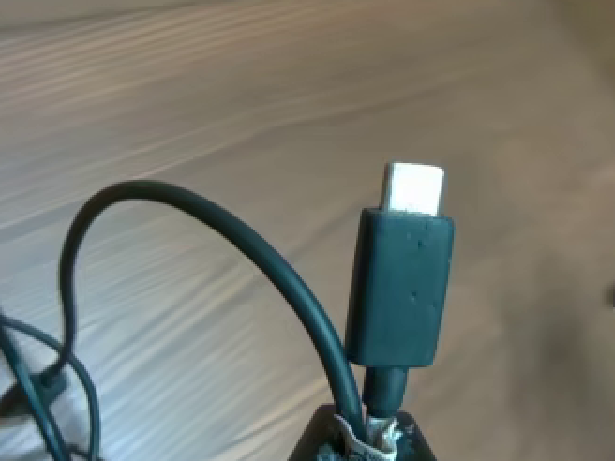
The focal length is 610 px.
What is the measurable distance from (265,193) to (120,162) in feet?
0.409

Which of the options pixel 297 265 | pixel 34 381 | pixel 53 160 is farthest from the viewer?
pixel 297 265

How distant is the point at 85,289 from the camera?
0.456 metres

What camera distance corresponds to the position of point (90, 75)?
0.539 m

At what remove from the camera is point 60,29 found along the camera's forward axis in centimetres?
54.8

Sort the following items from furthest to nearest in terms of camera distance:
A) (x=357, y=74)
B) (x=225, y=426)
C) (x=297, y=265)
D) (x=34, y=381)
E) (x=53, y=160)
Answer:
(x=357, y=74) → (x=297, y=265) → (x=53, y=160) → (x=225, y=426) → (x=34, y=381)

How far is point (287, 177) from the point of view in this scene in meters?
0.580

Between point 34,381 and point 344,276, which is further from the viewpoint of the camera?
point 344,276

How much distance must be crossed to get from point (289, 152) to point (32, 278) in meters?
0.253

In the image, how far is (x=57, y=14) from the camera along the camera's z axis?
1.775 ft

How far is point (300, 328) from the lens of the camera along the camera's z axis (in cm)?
51.3

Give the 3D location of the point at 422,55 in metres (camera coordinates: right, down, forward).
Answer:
(0.147, -0.223, 0.761)

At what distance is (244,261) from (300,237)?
6.2cm

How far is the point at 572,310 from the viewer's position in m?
0.671

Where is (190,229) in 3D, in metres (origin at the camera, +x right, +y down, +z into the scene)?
(-0.094, -0.001, 0.513)

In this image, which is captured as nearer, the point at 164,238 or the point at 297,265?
the point at 164,238

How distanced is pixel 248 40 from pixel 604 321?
51.5cm

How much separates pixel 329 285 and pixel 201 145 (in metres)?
0.169

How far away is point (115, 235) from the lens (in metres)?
0.484

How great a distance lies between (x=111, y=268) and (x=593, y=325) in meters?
0.525

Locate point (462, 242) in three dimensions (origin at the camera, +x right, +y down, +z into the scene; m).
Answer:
(0.167, 0.013, 0.642)

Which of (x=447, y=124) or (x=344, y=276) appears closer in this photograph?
(x=344, y=276)

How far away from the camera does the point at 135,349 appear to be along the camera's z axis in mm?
452
